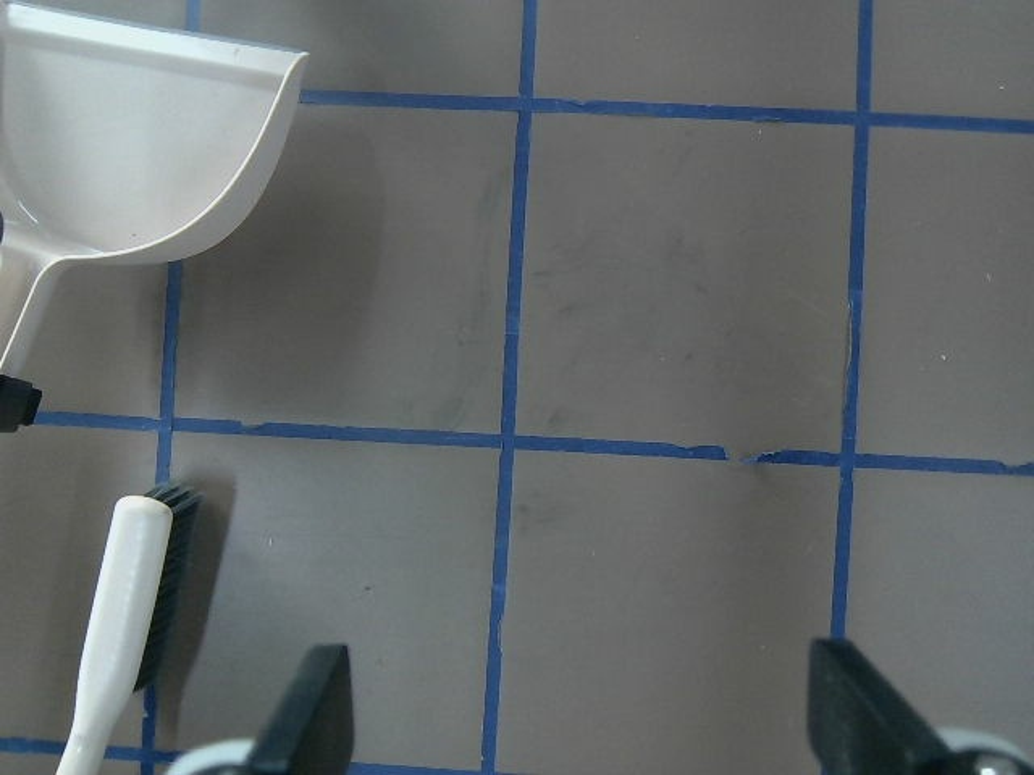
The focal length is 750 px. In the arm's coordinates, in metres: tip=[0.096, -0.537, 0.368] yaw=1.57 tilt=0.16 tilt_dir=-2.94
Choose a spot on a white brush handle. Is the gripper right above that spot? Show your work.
White brush handle: pixel (141, 520)
Where the gripper would land: (556, 501)
Error right in the image ≈ -0.263 m
Error up in the image ≈ -0.004 m
Image right, in the arm's axes = (cos(yaw), sin(yaw)) = (cos(1.57), sin(1.57)) = (0.001, 1.000)
Image up, in the arm's axes = (-sin(yaw), cos(yaw)) = (-1.000, 0.001)
Move = error right * image right + error up * image up = -0.263 * (0.001, 1.000) + (-0.004) * (-1.000, 0.001) = (0.004, -0.263) m
Target = tip + move = (0.096, -0.537) + (0.004, -0.263) = (0.100, -0.800) m
Distance to move = sqrt(0.004^2 + (-0.263)^2) = 0.263 m
Lined up (within 0.02 m)? 0.263 >= 0.02, so no
